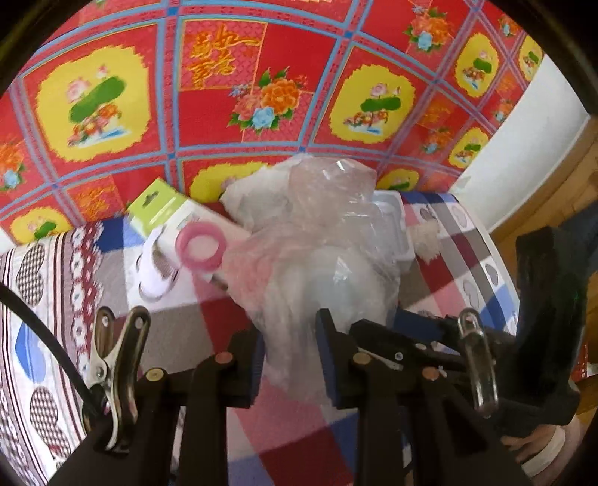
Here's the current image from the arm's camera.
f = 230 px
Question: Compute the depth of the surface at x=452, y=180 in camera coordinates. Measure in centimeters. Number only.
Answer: 41.6

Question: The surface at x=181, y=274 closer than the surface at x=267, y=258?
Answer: no

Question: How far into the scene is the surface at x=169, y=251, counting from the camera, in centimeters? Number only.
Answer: 19.5

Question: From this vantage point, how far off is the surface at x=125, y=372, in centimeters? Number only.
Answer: 4.9

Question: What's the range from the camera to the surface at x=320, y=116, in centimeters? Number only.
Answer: 21.0

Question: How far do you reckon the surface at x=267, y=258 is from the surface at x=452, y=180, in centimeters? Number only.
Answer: 52.2

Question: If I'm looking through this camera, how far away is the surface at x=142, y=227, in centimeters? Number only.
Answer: 18.9

